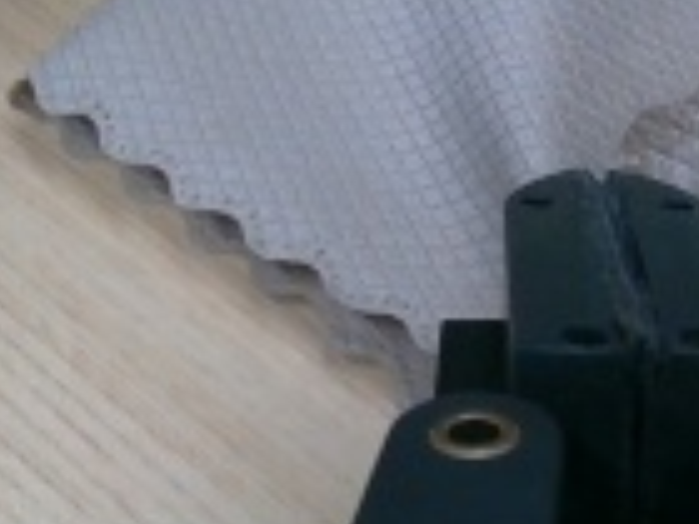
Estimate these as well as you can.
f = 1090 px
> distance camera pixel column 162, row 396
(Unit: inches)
Approx. 5.6 in.
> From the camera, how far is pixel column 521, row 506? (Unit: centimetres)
Approx. 6.5 cm.
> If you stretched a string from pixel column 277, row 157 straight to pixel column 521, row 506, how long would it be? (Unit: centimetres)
Approx. 9.1 cm.
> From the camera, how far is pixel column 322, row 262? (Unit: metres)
Approx. 0.137 m.
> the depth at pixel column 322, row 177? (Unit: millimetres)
Approx. 145 mm.
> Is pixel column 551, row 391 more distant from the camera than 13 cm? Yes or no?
No.
